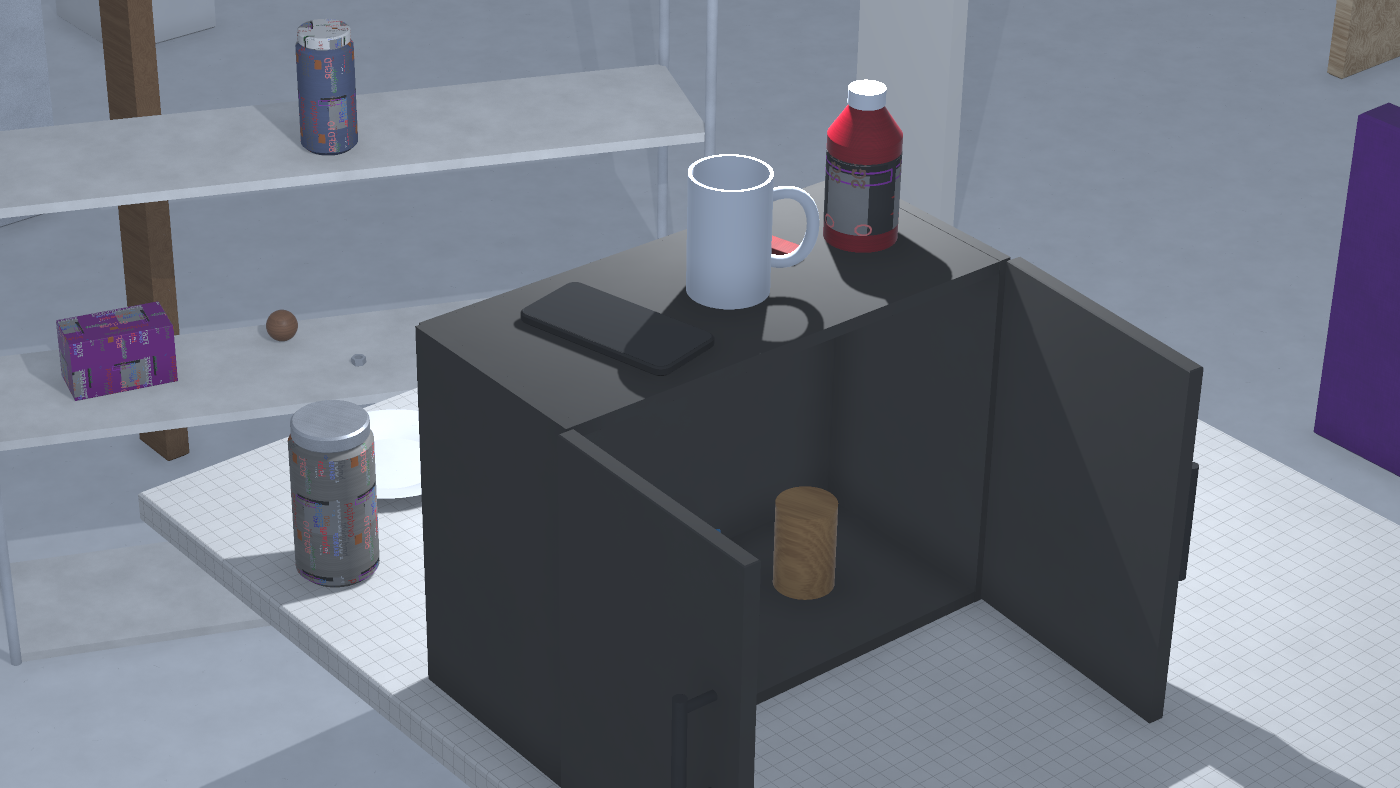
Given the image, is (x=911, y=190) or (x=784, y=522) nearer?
(x=784, y=522)

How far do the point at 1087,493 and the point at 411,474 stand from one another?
0.653 m

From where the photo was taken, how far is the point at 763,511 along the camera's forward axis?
2564mm

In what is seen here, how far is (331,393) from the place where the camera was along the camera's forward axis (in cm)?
356.4

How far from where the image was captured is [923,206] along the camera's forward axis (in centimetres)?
456.5

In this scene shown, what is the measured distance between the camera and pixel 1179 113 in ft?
16.624

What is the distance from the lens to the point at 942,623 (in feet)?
8.080

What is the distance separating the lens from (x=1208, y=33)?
5.373 m

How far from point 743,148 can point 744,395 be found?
246.5 cm

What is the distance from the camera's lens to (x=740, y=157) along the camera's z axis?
225.3 cm

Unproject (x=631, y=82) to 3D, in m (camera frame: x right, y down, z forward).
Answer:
(-0.085, -0.387, 3.636)

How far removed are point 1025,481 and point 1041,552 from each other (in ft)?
0.199

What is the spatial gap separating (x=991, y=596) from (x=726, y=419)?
0.269 meters

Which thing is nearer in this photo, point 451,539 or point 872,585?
point 451,539

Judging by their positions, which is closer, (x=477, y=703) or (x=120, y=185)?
(x=477, y=703)

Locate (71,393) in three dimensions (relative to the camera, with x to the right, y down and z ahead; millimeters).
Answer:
(-761, -1, 3550)

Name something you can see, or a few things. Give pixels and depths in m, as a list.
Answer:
- cylinder [805, 542]: 2.441 m
- bottle [863, 173]: 2.300 m

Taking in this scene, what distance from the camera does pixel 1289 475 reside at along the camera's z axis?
267.7cm
